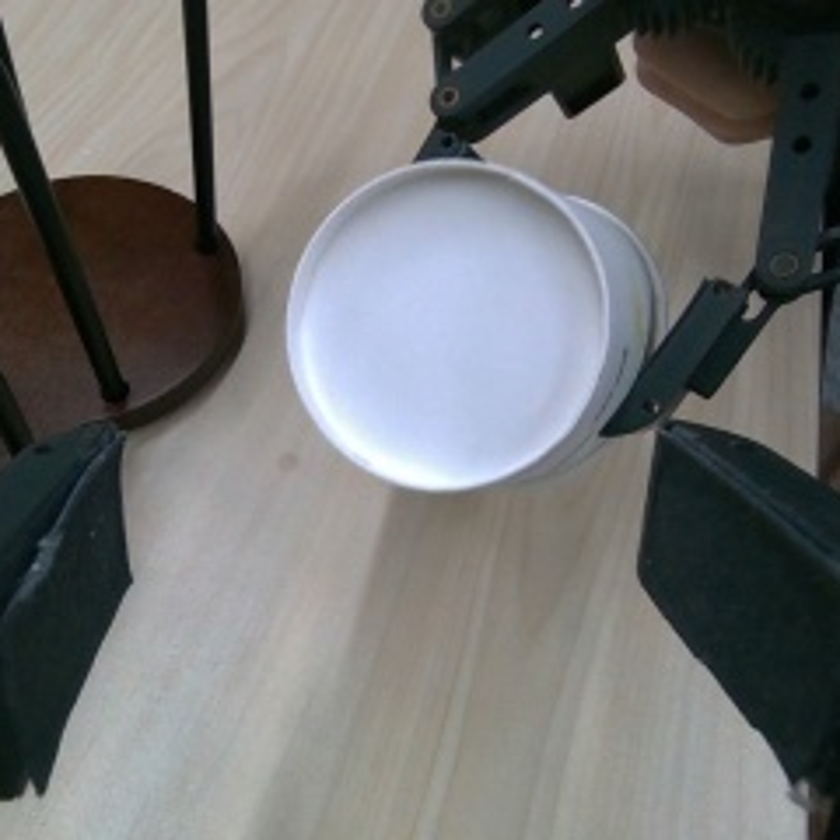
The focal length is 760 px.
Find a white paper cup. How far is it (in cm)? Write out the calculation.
Location: (474, 316)
Edges: (389, 477), (536, 182)
Apparent size = sqrt((536 - 389)^2 + (477 - 182)^2) = 330 px
Actual size: about 5.1 cm
Distance = focal length * actual size / apparent size = 760 * 5.1 / 330 = 11.7 cm
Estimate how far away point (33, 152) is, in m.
0.149
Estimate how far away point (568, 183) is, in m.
0.295
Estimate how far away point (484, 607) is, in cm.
20.2
